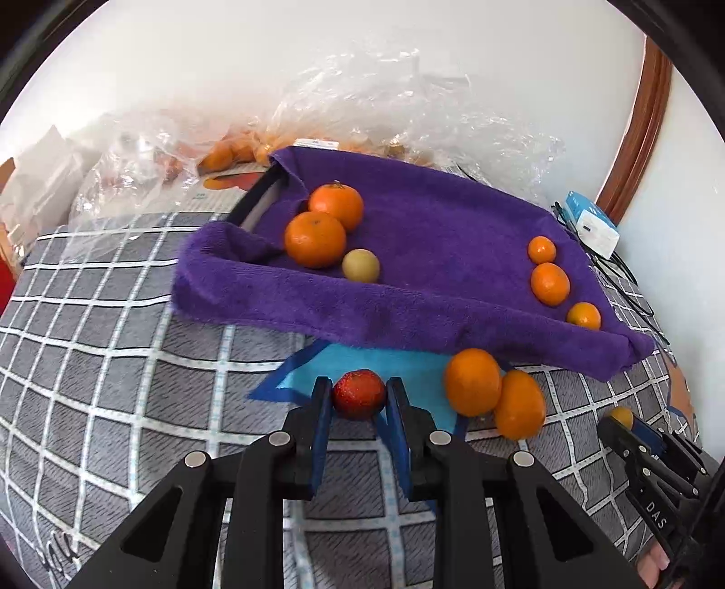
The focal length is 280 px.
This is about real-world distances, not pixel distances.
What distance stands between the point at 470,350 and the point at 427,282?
0.072m

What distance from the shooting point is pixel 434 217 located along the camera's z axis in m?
0.259

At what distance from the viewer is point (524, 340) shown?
15.1 cm

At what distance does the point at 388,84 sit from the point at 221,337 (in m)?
0.364

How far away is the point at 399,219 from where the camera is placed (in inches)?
9.61

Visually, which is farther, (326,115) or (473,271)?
(326,115)

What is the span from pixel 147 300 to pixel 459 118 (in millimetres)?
416

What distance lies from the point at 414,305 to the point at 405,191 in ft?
0.615

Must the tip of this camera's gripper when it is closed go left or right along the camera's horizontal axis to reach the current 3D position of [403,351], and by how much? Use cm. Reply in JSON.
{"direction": "right", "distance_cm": 2.6}

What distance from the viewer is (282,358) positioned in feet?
0.464

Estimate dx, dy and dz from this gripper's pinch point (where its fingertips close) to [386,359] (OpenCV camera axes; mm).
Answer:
(16, -10, 23)

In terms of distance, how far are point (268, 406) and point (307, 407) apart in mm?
43

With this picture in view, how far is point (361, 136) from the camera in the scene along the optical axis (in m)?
0.304

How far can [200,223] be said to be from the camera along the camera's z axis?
0.197 m

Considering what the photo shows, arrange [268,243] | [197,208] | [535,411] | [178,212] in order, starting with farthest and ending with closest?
[197,208] → [178,212] → [268,243] → [535,411]

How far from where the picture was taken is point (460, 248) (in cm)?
23.1

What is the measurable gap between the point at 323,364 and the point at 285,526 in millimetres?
84

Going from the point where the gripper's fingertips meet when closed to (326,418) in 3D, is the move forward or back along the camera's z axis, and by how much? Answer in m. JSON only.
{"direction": "back", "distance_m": 0.037}

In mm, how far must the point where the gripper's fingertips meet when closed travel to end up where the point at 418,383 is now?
36

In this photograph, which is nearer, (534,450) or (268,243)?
(534,450)

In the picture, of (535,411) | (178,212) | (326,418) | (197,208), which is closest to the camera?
(326,418)

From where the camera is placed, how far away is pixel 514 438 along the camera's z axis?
0.398 ft

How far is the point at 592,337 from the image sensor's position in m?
0.148

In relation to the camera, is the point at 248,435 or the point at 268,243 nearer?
the point at 248,435

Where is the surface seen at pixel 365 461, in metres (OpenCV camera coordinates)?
(0.003, 0.067, 0.116)

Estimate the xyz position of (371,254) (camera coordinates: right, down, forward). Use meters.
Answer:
(0.008, -0.038, 0.171)

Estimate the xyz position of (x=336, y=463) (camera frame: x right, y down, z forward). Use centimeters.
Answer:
(-1.0, 6.7, 11.3)
